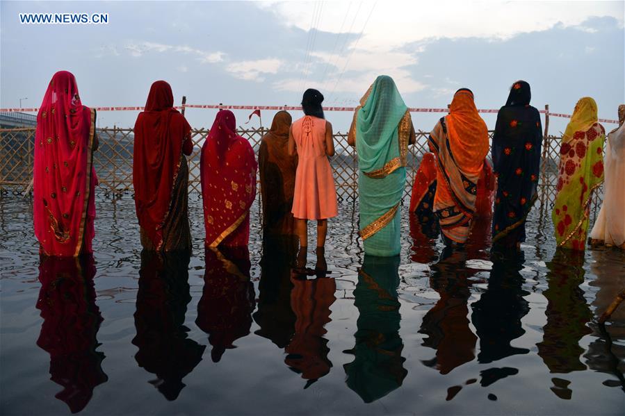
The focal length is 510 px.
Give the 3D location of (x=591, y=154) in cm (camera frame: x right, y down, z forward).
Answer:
(248, -48, 455)

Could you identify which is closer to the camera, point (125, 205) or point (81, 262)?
point (81, 262)

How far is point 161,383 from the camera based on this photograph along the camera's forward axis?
75.0 inches

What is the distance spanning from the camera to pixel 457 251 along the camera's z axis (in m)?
4.61

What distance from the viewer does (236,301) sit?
297cm

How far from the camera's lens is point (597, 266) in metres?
4.06

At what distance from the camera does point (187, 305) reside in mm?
2844

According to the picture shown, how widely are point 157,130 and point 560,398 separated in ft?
11.0

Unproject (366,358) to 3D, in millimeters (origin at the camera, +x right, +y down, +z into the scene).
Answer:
(228, 634, 2150)

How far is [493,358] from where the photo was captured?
7.16 ft

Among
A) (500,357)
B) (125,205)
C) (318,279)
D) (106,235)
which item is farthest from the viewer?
(125,205)

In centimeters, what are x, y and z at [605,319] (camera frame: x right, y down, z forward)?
(147, 56, 256)

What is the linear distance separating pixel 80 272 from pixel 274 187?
216 centimetres

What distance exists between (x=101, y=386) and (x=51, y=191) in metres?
2.51

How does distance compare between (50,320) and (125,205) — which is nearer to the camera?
(50,320)

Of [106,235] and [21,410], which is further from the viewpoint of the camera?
[106,235]

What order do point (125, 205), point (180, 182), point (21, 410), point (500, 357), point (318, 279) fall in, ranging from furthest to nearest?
point (125, 205) → point (180, 182) → point (318, 279) → point (500, 357) → point (21, 410)

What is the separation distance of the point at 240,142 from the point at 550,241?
3.31m

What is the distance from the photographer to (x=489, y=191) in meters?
7.14

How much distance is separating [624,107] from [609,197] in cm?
86

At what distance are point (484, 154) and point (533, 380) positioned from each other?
9.13 feet

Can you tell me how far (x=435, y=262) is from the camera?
4.09 m

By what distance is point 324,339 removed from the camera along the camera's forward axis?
2.37 meters
